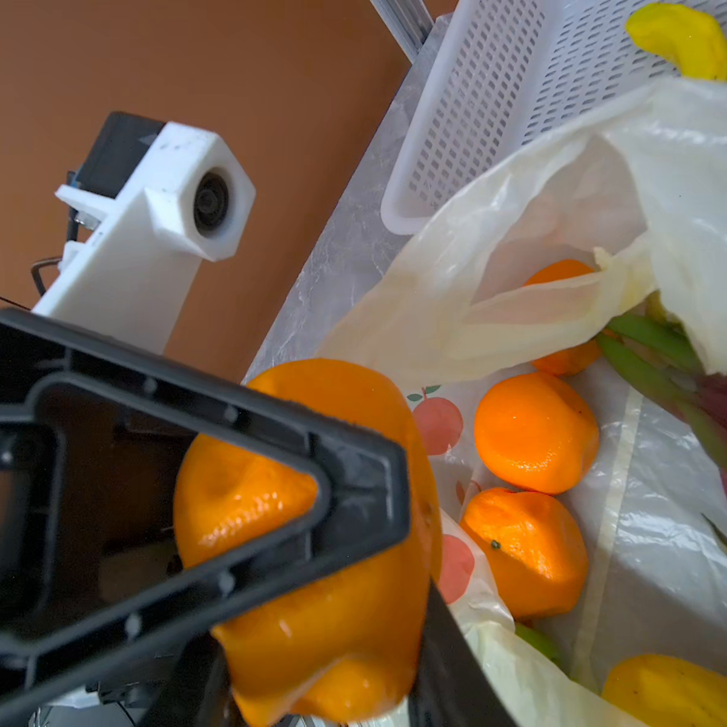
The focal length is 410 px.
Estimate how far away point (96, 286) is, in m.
0.11
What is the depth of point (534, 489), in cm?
26.1
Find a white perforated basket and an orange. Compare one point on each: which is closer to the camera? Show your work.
White perforated basket: at (534, 59), depth ≈ 43.6 cm
Orange: at (522, 528), depth ≈ 24.2 cm
Depths: 24.2 < 43.6
Closer to the camera: orange
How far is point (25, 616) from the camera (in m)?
0.07
